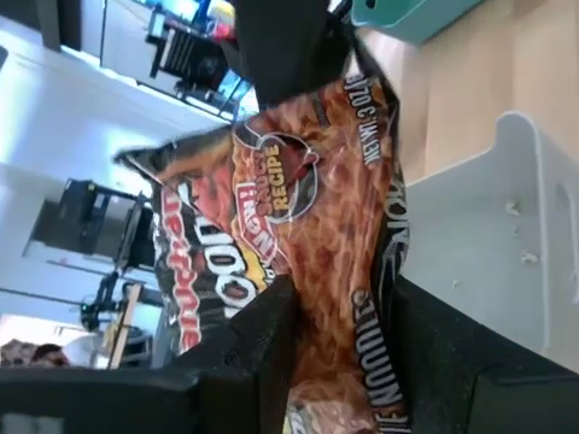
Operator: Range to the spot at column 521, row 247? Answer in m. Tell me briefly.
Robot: 0.255 meters or so.
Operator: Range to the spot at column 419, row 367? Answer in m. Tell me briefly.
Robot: 0.078 meters or so.
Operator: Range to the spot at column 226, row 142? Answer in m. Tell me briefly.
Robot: 0.112 meters or so.
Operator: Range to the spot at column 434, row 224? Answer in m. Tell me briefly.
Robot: 0.335 meters or so.
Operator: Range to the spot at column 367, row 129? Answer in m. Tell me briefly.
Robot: 0.094 meters or so.
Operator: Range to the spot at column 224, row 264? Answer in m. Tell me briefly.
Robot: 0.112 meters or so.
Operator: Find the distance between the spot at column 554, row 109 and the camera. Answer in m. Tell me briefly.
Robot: The depth is 0.265 meters.
